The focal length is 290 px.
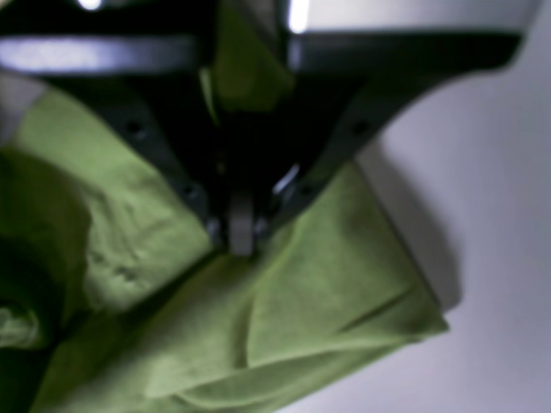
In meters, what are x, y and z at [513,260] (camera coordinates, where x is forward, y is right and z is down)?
(0.101, 0.072, 0.016)

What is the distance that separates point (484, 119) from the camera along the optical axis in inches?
3.92

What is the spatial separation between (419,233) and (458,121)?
3.7 cm

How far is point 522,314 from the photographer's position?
0.335 ft

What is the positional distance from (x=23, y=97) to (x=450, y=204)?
0.19 meters

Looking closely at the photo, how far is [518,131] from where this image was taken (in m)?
0.10

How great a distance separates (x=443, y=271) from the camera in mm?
107

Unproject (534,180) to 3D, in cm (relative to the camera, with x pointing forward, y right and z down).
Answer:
(9.7, 7.5, -0.7)

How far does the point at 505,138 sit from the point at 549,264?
4.0 centimetres

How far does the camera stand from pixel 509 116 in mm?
98

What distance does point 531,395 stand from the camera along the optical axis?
104mm

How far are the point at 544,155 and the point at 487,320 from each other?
53 mm

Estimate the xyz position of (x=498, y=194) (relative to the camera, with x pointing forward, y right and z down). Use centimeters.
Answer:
(10.0, 6.7, -0.4)

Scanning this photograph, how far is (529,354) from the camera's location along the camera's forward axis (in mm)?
103

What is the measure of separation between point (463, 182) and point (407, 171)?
0.01 meters

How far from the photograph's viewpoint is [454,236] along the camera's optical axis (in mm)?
105

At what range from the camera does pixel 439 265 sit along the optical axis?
0.11m
